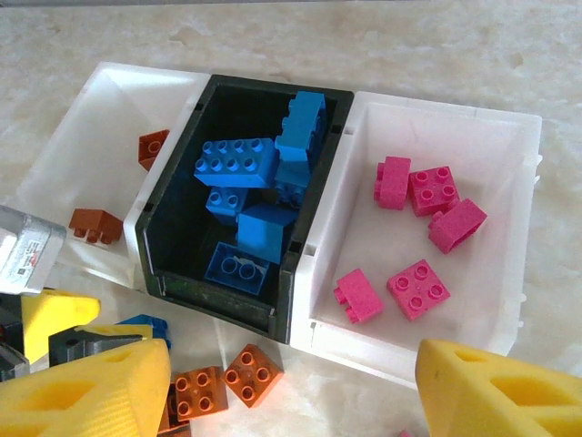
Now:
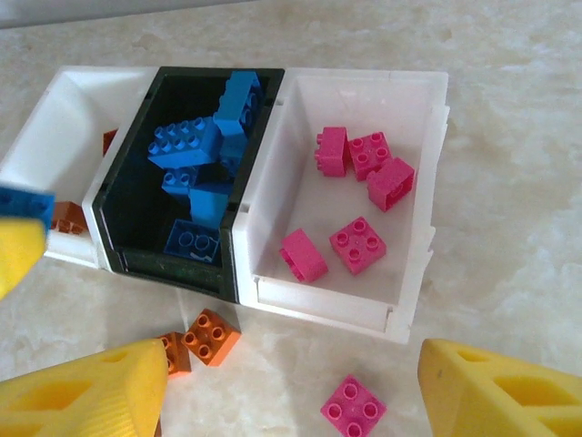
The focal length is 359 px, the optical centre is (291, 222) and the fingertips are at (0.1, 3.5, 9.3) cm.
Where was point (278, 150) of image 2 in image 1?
[345, 184]
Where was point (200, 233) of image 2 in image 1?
[245, 260]
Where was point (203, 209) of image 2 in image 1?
[253, 238]
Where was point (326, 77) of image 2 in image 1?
[401, 107]
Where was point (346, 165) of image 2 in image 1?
[406, 198]
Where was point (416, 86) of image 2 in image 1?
[503, 128]
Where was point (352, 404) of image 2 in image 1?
out of view
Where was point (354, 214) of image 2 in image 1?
[413, 254]
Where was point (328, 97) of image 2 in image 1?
[398, 126]
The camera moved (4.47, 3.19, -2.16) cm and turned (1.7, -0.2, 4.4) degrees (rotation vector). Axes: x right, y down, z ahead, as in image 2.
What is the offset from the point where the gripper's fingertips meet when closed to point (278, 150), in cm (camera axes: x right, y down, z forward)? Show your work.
In image 1: (345, 184)
Lens distortion: small
With the camera's turn undone = (345, 184) rotated by (-1.7, 0.2, -4.4) degrees = (343, 191)
Parallax in x = 343 - 278 = 65 px
Pixels from centre = 343 - 291 = 52 px
Depth = (focal length · move right - pixels from centre · move ahead) / parallax = (359 · 4.47 - 52 · (-2.16)) / 65 = (1604.73 - (-112.32)) / 65 = 1717.05 / 65 = 26.4 cm
Right of the camera = (x - centre x) · depth / focal length = (278 - 291) · 26.4 / 359 = -1.0 cm
Down from the camera = (y - centre y) · depth / focal length = (150 - 222) · 26.4 / 359 = -5.3 cm
From the fingertips = (right, down, depth) - fingertips = (-1.0, -5.3, 26.4) - (0.1, 3.5, 9.3) = (-1.1, -8.8, 17.1) cm
Between the fingers? no
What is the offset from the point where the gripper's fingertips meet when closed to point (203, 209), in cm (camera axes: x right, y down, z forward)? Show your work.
In image 1: (253, 238)
Lens distortion: small
With the camera's turn undone = (253, 238) rotated by (-1.7, 0.2, -4.4) degrees = (256, 251)
Parallax in x = 256 - 203 = 53 px
Pixels from centre = 256 - 291 = -35 px
Depth = (focal length · move right - pixels from centre · move ahead) / parallax = (359 · 4.47 - (-35) · (-2.16)) / 53 = (1604.73 - 75.6) / 53 = 1529.13 / 53 = 28.9 cm
Right of the camera = (x - centre x) · depth / focal length = (203 - 291) · 28.9 / 359 = -7.1 cm
Down from the camera = (y - centre y) · depth / focal length = (209 - 222) · 28.9 / 359 = -1.0 cm
From the fingertips = (right, down, depth) - fingertips = (-7.1, -1.0, 28.9) - (0.1, 3.5, 9.3) = (-7.2, -4.5, 19.6) cm
Between the fingers? no
